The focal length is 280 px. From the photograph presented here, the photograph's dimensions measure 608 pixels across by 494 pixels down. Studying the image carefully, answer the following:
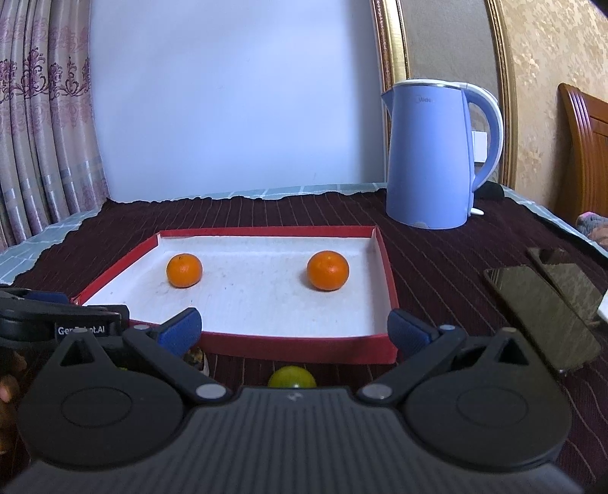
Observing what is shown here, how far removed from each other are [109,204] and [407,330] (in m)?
0.900

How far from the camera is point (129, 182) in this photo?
3.559 feet

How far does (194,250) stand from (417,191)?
1.140 ft

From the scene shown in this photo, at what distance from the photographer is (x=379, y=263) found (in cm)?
29.7

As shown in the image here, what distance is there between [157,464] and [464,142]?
0.480 meters

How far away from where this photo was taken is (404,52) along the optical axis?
596 mm

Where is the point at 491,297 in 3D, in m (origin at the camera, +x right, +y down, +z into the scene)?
(0.202, 0.057, 0.238)

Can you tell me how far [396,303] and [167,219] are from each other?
1.693ft

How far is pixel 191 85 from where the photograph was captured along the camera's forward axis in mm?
860

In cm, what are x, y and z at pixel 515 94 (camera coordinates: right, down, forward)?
(63.3, -42.7, 54.5)

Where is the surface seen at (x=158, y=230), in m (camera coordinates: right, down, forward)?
(-0.267, -0.024, 0.507)

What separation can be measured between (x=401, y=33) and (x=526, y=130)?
0.487 m

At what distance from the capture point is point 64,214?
88.1 centimetres

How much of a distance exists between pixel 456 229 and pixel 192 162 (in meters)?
0.918

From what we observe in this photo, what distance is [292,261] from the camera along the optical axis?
1.144 feet

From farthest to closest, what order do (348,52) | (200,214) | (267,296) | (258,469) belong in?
(348,52) → (200,214) → (267,296) → (258,469)

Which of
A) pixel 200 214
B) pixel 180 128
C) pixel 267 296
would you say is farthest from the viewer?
pixel 180 128

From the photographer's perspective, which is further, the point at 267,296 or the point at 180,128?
the point at 180,128

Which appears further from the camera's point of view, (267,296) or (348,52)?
(348,52)

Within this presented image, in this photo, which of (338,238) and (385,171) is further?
(385,171)

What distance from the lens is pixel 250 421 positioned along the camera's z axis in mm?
47

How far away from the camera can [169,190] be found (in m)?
1.060

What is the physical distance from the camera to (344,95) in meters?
0.785
